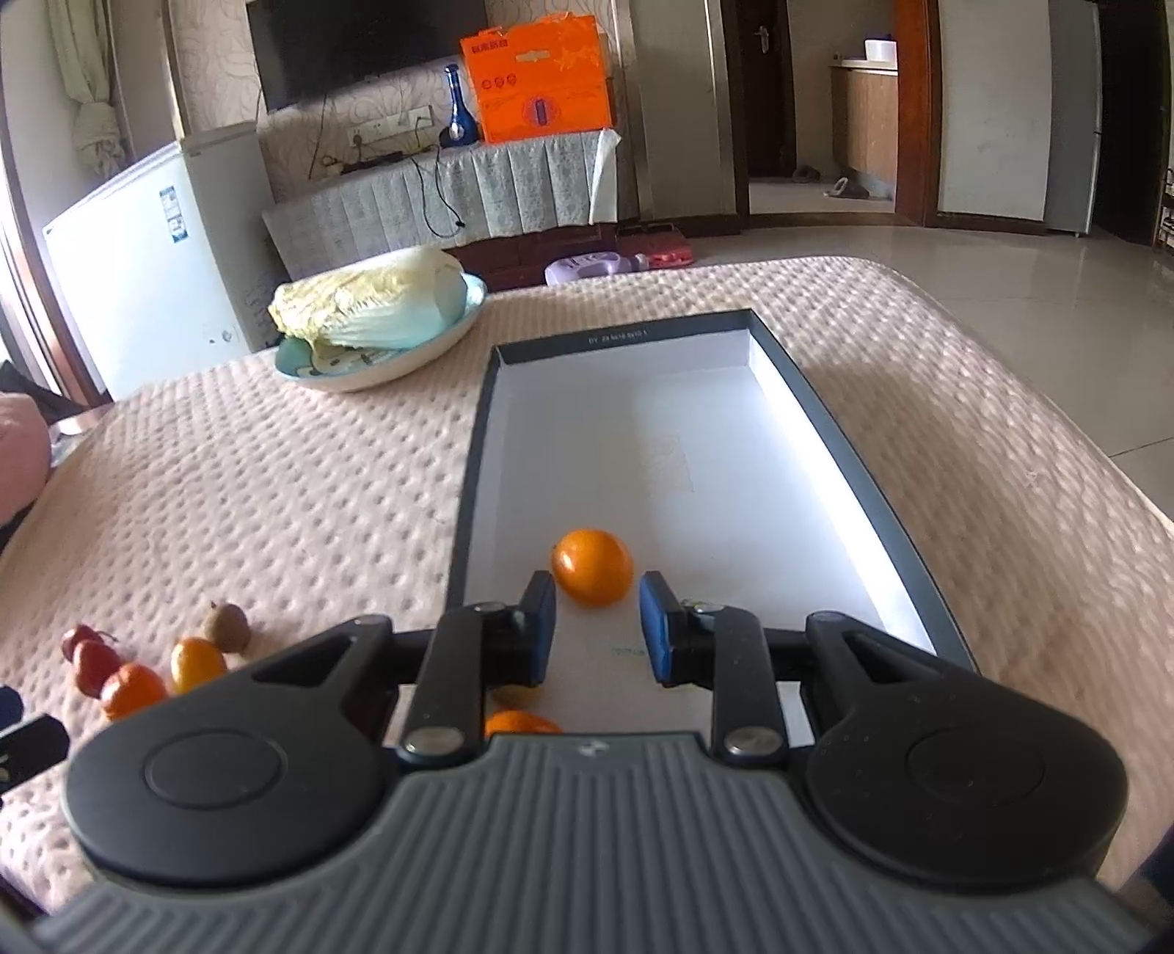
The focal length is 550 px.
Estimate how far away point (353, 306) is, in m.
0.41
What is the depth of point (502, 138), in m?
1.50
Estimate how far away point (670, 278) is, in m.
0.51
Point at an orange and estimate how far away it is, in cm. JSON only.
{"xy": [593, 567], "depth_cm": 21.0}
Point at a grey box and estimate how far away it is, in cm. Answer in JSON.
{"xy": [844, 448], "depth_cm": 22.8}
